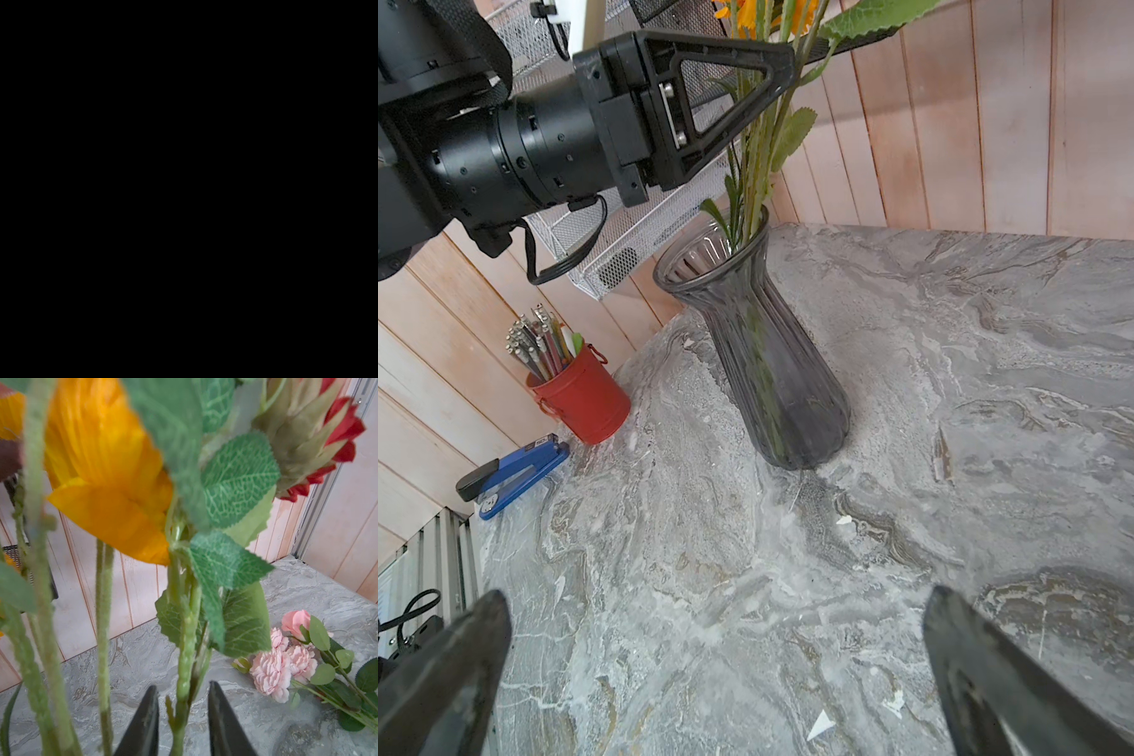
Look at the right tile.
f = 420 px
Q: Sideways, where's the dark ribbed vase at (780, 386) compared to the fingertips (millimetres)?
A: right 46
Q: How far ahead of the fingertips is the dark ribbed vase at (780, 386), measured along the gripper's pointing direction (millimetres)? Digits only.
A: 243
